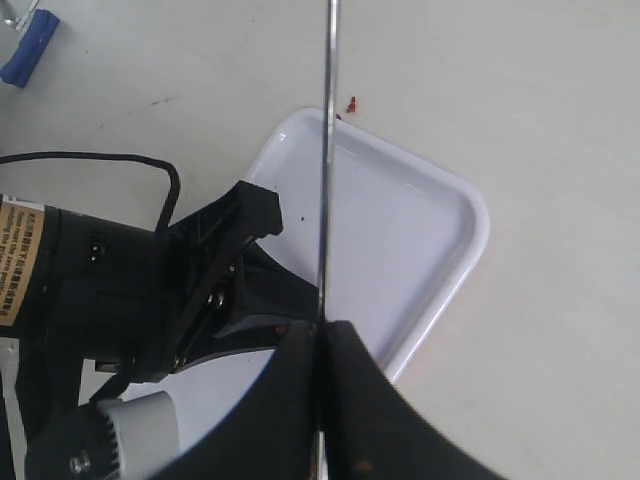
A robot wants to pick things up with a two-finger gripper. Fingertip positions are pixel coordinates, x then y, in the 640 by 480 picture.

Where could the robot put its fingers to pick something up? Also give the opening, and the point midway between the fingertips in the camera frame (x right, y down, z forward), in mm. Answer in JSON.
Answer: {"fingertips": [[319, 235], [431, 145]], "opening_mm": 89, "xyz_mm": [33, -17, 300]}

